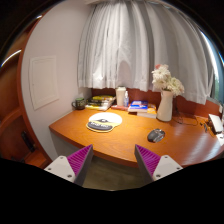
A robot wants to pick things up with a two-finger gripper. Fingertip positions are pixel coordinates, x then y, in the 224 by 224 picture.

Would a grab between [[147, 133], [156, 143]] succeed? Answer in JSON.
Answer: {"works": true}

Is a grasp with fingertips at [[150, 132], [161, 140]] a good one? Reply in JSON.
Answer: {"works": true}

